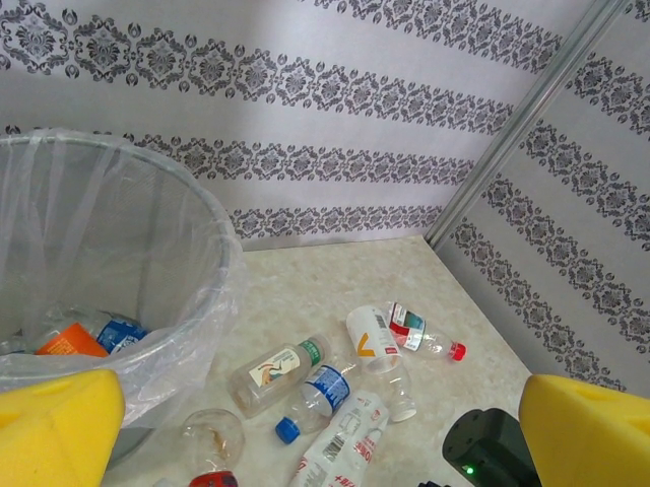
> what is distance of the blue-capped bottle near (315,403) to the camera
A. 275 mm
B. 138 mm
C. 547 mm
C. 547 mm
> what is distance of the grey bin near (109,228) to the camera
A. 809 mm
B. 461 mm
B. 461 mm
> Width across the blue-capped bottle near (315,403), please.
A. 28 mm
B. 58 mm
B. 58 mm
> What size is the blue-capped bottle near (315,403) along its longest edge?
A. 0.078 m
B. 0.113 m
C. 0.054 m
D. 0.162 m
D. 0.162 m
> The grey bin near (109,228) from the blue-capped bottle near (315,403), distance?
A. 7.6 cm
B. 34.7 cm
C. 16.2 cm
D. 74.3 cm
B. 34.7 cm
